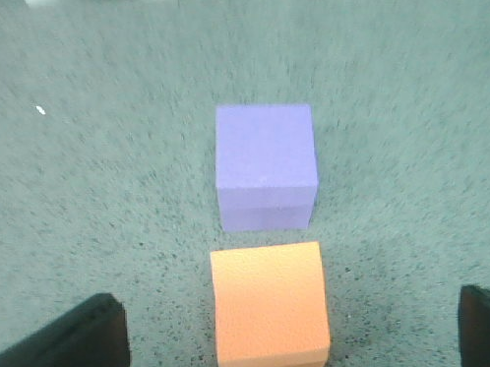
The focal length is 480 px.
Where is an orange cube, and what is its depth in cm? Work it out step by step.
Position in the image: (269, 288)
Edge pixels: (215, 317), (326, 307)
Span in pixels = √((326 - 215)² + (317 - 307)²) = 111 px
Real span ≈ 5.7 cm
Distance from the camera = focal length · real span / span in pixels = 480 · 5.7 / 111 = 24.6 cm
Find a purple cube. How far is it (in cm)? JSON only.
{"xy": [267, 179], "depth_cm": 28.6}
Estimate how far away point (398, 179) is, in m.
0.364
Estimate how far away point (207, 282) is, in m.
0.318
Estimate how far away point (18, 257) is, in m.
0.318
